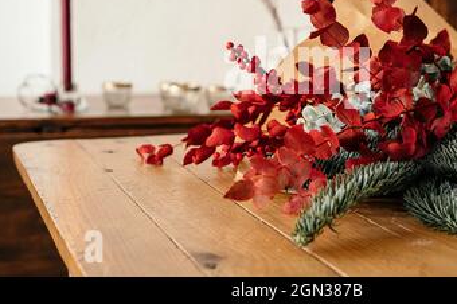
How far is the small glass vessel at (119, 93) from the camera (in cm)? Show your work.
Edge pixels: (102, 92), (131, 92)
Physical size ≈ 6.9 cm
Size in pixels = 131 − 102 = 29 px
Focal length ≈ 860 px
Distance from the camera = focal length × physical size / size in pixels = 860 × 6.9 / 29 = 204.6 cm
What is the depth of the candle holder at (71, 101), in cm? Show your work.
Edge pixels: (56, 104), (86, 104)
Physical size ≈ 7.0 cm
Size in pixels = 86 − 56 = 30 px
Distance from the camera = focal length × physical size / size in pixels = 860 × 7.0 / 30 = 200.7 cm
